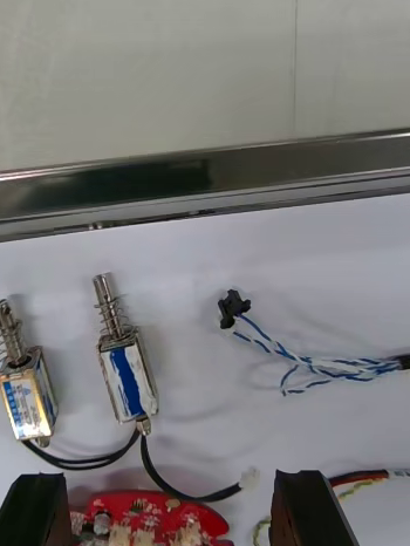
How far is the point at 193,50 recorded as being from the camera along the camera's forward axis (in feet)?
0.471

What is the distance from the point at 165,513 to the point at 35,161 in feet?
0.494

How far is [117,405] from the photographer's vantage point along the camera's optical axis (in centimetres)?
16.4

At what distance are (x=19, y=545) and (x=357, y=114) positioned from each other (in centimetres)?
15.9

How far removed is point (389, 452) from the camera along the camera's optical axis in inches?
8.88

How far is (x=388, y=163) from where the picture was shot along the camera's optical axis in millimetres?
138

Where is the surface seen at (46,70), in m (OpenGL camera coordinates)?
(-0.048, 0.062, -0.136)

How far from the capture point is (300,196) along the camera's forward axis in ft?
0.547

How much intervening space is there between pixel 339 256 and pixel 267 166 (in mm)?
64

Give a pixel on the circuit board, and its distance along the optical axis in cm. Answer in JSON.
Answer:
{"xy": [144, 545], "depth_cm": 19.9}

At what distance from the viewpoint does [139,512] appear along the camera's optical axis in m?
0.190

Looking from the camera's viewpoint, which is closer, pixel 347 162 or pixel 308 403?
pixel 347 162

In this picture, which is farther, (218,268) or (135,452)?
(135,452)

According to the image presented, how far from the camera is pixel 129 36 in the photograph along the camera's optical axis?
13.8 centimetres

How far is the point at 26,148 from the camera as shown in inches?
5.63

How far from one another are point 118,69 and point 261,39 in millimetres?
47

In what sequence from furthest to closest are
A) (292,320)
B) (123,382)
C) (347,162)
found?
(292,320) → (123,382) → (347,162)

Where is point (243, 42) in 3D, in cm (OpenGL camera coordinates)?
(1.2, 7.3, -14.6)
